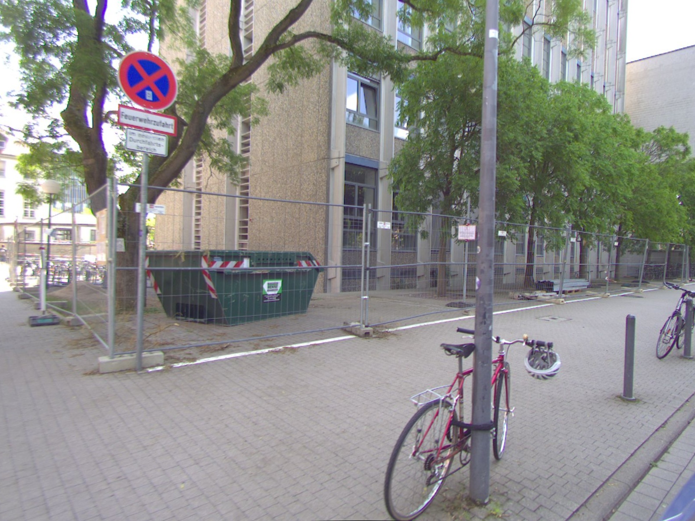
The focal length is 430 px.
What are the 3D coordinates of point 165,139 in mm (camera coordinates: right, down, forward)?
(-1982, -1281, 4790)

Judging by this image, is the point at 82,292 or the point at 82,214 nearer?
the point at 82,292

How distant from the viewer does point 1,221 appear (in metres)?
54.7

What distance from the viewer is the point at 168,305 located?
25.9 feet

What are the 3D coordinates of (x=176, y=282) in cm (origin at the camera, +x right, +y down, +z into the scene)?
(-287, 36, 738)

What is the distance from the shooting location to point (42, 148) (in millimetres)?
14517

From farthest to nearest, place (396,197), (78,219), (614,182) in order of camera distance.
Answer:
1. (78,219)
2. (614,182)
3. (396,197)

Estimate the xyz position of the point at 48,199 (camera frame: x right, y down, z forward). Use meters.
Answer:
(-11.71, -2.29, 17.40)

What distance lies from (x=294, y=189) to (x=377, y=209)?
1204 centimetres

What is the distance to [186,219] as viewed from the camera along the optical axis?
26.6 metres

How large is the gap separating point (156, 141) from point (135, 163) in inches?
504

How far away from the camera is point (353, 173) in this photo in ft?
65.0

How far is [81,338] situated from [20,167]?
45.5 feet

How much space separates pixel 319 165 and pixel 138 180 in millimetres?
6975

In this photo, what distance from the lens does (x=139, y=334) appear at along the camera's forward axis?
656 cm

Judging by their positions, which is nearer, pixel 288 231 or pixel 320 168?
pixel 320 168

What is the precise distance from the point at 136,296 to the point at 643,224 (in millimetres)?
19557

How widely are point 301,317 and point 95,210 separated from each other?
17.8ft

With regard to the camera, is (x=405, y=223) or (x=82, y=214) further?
(x=82, y=214)

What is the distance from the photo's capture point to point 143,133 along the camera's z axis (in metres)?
4.66

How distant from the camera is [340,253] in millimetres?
16467

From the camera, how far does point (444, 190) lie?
12985mm

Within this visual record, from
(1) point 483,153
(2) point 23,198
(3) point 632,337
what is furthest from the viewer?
(2) point 23,198
